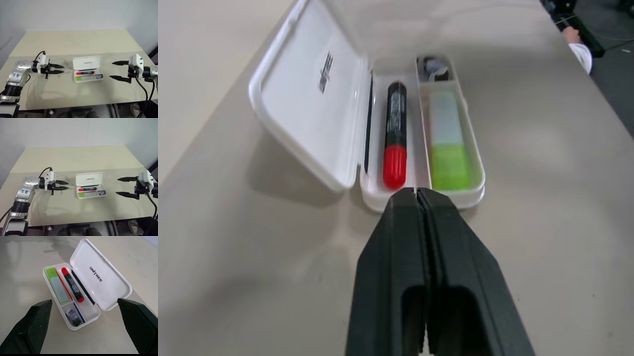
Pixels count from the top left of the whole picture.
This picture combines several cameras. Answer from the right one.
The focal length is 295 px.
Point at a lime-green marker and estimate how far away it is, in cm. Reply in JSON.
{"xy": [446, 141], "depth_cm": 21.4}
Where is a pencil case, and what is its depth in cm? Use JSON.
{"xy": [306, 104], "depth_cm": 17.3}
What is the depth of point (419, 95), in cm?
26.3
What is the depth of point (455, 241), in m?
0.068
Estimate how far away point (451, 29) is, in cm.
37.7
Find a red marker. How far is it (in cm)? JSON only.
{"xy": [396, 133], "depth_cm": 22.1}
